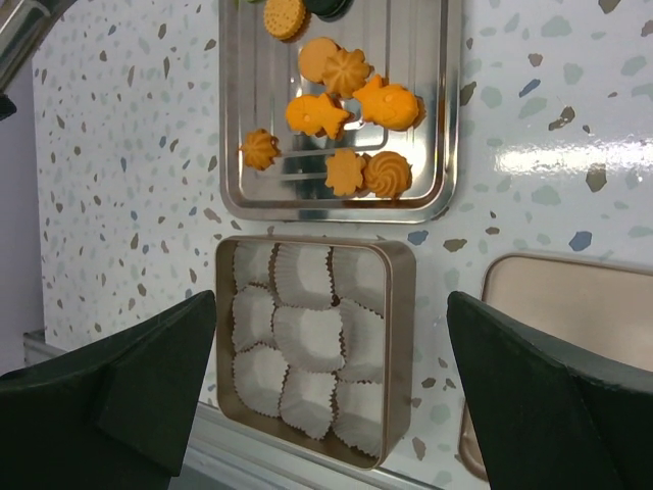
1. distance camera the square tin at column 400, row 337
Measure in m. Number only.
0.325
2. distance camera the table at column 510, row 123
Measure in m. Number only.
0.302
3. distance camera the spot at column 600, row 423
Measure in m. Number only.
0.064
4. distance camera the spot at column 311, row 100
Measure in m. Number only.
0.368
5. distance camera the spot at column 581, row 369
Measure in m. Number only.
0.075
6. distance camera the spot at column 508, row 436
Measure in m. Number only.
0.097
